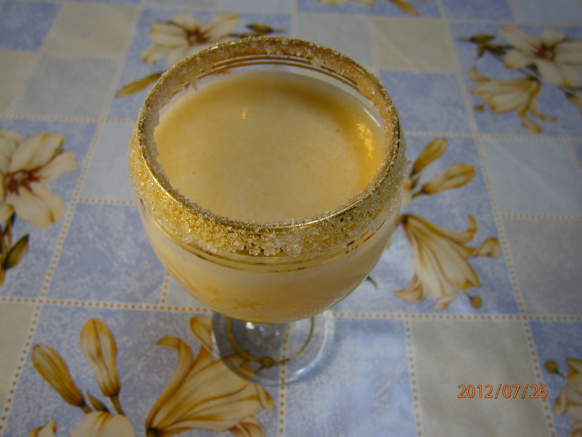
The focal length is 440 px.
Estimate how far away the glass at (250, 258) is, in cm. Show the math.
Opposite edges: (267, 36), (267, 385)
True size ≈ 11.6 cm
Apparent size = 385 − 36 = 349 px
Distance = focal length × true size / apparent size = 440 × 11.6 / 349 = 14.6 cm
